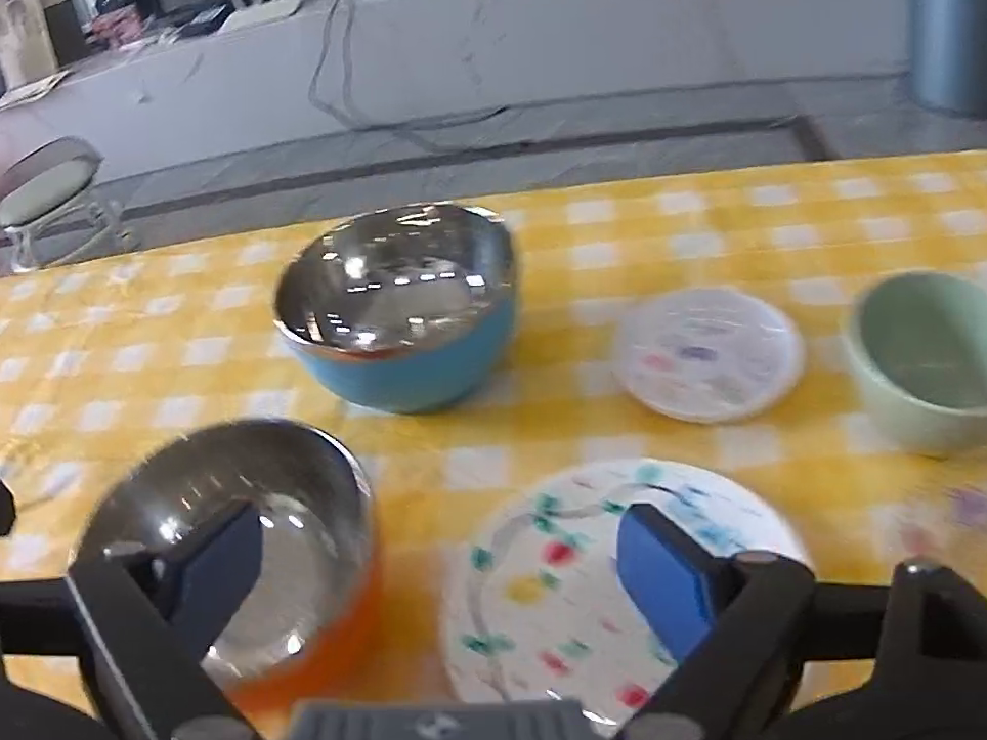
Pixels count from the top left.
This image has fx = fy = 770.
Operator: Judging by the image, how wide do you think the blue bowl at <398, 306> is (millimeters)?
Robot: 122 mm.
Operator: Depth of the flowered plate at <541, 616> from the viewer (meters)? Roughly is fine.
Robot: 0.29 m.
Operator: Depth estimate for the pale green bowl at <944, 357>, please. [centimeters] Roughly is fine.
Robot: 32 cm.
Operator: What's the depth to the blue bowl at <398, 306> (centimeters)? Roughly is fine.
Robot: 41 cm.
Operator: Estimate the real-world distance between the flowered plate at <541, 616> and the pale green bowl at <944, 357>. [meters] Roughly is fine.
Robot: 0.23 m.
